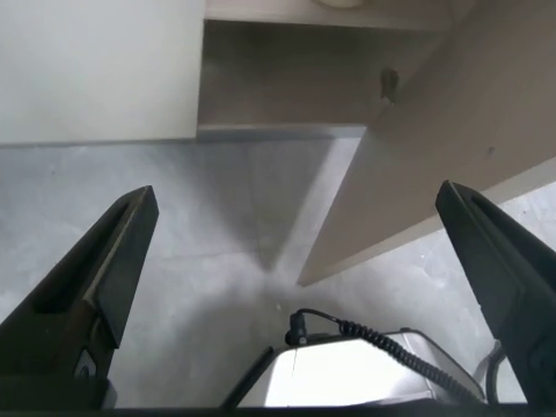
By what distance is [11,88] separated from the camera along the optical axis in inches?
20.63

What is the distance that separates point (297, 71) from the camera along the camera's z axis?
0.819 meters

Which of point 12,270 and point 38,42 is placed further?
point 12,270

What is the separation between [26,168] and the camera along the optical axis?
2.442 ft

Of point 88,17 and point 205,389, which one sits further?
point 205,389

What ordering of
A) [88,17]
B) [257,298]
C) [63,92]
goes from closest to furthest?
[88,17]
[63,92]
[257,298]

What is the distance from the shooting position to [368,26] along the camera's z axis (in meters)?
0.543

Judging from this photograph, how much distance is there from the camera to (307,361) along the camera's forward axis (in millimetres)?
525

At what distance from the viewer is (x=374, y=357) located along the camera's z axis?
548 millimetres

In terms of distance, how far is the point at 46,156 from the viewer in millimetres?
762

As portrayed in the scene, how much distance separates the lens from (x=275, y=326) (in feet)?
2.530

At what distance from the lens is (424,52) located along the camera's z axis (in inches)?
25.15

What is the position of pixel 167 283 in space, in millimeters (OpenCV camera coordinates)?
(-222, 149, 750)

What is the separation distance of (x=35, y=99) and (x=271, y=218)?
1.602 ft

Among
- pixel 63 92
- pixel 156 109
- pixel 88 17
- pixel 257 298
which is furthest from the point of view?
pixel 257 298

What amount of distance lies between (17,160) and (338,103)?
0.670 m

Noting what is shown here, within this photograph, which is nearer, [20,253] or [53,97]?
[53,97]

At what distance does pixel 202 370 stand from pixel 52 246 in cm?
37.6

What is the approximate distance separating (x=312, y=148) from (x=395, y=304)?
1.345 ft

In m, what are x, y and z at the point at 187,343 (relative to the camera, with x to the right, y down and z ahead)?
(-0.176, 0.261, 0.725)

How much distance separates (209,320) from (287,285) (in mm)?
178

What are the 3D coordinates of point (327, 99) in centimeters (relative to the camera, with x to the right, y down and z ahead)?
(10.5, -23.5, 81.6)

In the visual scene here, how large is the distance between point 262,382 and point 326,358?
0.314ft
